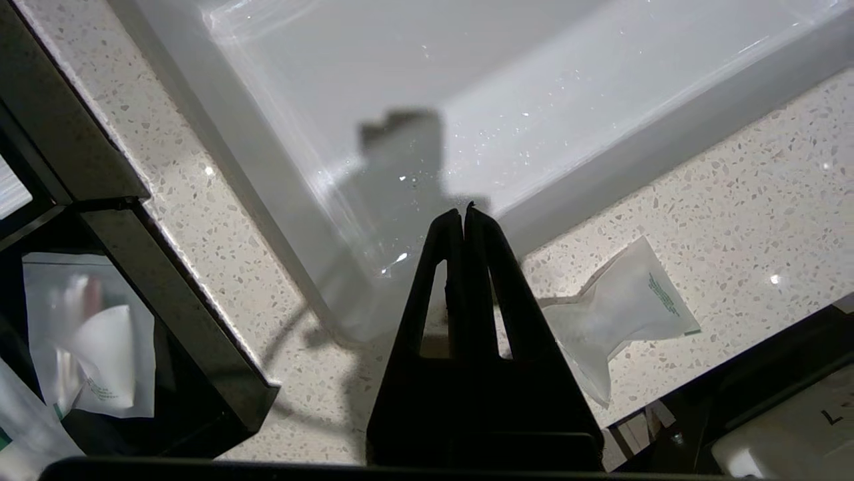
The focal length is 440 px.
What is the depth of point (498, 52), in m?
0.27
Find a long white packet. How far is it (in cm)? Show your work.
Position in the image: (90, 319)
Edges: (87, 255), (92, 412)
Span in pixels = sqrt((92 - 87)^2 + (412 - 255)^2) = 157 px
True span: about 9.2 cm
Depth = focal length * true span / span in pixels = 440 * 9.2 / 157 = 25.8 cm
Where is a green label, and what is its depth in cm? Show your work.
Position in the image: (656, 289)
Edges: (649, 279), (678, 316)
Span in pixels = sqrt((678 - 649)^2 + (316 - 279)^2) = 47 px
True span: about 2.7 cm
Depth = focal length * true span / span in pixels = 440 * 2.7 / 47 = 25.3 cm
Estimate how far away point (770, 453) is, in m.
0.30
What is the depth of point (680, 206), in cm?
26.5
